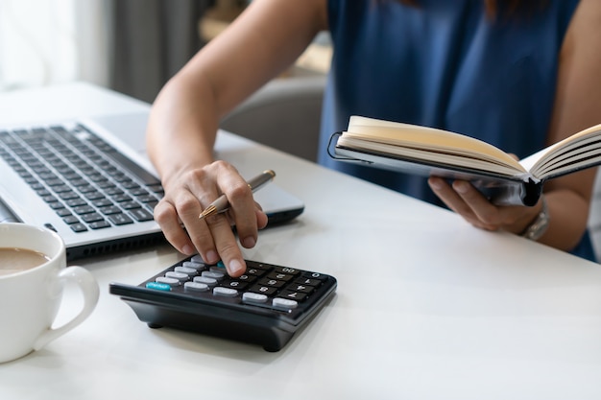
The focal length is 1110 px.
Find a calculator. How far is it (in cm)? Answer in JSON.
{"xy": [229, 299], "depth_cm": 82.5}
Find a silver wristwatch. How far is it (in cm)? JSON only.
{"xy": [538, 223], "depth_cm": 108.1}
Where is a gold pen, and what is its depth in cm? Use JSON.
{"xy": [224, 200], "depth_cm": 93.6}
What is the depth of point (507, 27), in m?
1.268
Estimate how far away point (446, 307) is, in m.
0.889
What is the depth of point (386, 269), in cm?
95.2
